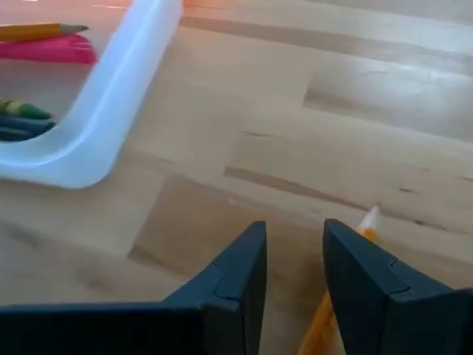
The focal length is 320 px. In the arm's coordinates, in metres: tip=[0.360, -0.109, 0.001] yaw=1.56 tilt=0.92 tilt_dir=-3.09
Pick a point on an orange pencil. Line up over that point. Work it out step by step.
Orange pencil: pixel (367, 222)
Where the gripper would land: (291, 241)
Gap right in the image ~ 0.028 m
Gap up in the image ~ 0.007 m
Image right, in the arm's axes = (cos(yaw), sin(yaw)) = (cos(1.56), sin(1.56)) = (0.011, 1.000)
Image up, in the arm's axes = (-sin(yaw), cos(yaw)) = (-1.000, 0.011)
Move = gap right * image right + gap up * image up = 0.028 * (0.011, 1.000) + 0.007 * (-1.000, 0.011) = (-0.007, 0.028) m
Goal = tip + move = (0.360, -0.109) + (-0.007, 0.028) = (0.353, -0.081) m
Distance to move = sqrt((-0.007)**2 + 0.028**2) = 0.029 m
Already lined up (within 0.02 m)? 0.029 >= 0.02, so no
